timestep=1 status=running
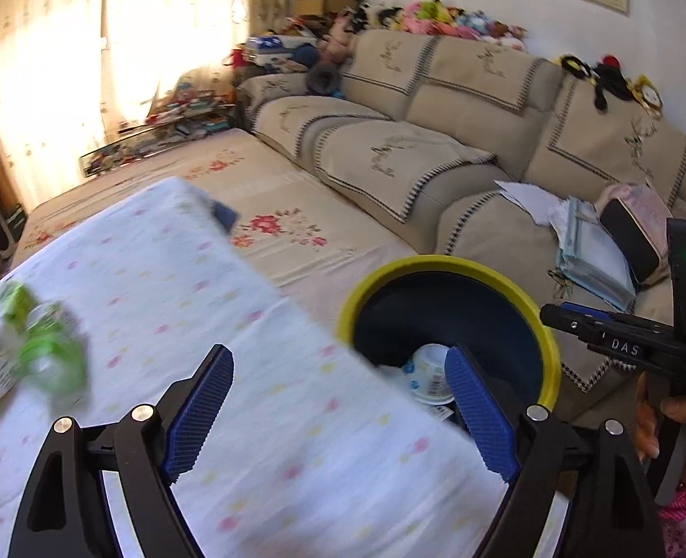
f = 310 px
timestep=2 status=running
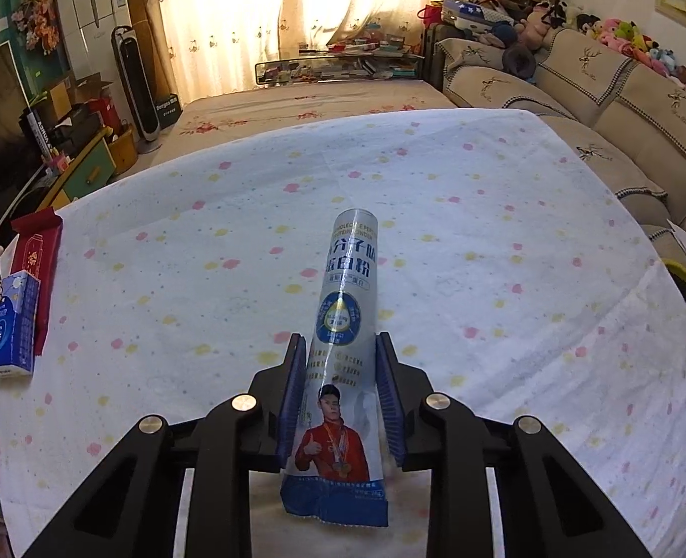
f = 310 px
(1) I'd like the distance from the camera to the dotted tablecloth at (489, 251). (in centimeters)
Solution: ~18.8 centimetres
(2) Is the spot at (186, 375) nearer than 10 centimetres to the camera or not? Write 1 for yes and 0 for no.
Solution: 0
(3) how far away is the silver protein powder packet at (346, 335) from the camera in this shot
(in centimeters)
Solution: ~10.5 centimetres
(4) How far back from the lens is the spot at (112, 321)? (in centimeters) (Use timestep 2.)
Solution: ~15.1 centimetres
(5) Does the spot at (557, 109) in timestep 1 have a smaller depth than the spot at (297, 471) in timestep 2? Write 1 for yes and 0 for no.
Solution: 0
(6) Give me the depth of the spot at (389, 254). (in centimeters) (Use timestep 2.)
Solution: ~18.4 centimetres
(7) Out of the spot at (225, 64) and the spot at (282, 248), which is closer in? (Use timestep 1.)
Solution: the spot at (282, 248)
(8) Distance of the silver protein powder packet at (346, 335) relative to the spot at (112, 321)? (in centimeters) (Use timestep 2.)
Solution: ~15.1 centimetres
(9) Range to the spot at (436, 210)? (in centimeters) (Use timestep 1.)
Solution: ~92.0 centimetres
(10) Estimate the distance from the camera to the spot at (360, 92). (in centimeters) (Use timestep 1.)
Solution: ~167.5 centimetres
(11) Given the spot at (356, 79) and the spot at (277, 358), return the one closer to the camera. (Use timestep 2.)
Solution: the spot at (277, 358)
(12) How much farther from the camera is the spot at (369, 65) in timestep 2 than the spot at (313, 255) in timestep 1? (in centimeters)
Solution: 80.9 centimetres
